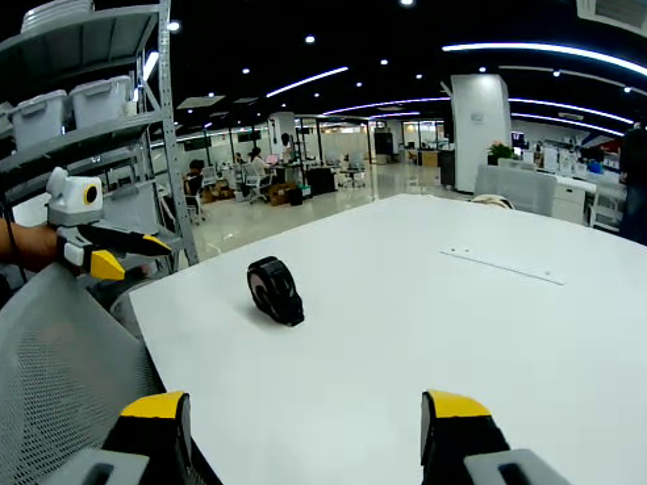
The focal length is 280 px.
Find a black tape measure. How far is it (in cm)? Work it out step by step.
Pixel: (271, 284)
Endpoints: (261, 259), (287, 324)
Span in pixels = √((287 - 261)² + (324 - 259)²) = 70 px
Physical span ≈ 10.2 cm
Depth = focal length × physical span / span in pixels = 280 × 10.2 / 70 = 40.8 cm
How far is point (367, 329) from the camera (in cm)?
38.1
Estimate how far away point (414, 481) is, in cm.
16.8
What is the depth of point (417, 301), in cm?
42.8
